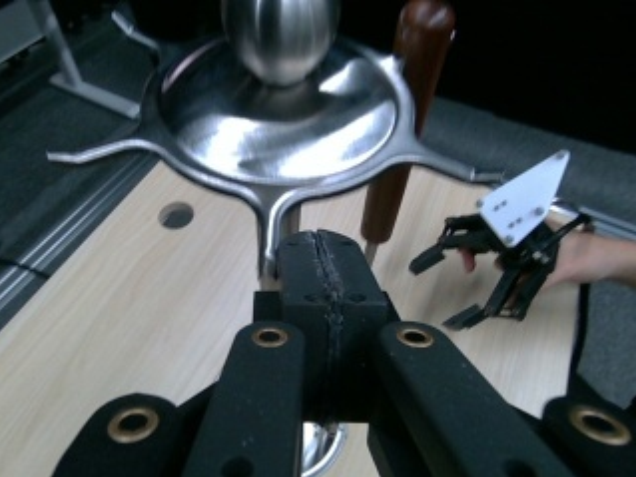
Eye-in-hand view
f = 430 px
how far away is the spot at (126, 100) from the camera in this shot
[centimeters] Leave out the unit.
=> 169.9
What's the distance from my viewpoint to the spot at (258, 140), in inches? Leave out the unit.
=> 5.0
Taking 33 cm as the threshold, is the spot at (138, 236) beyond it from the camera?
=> yep
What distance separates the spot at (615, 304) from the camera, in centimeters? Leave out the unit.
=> 131.7
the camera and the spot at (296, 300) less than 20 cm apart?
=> yep
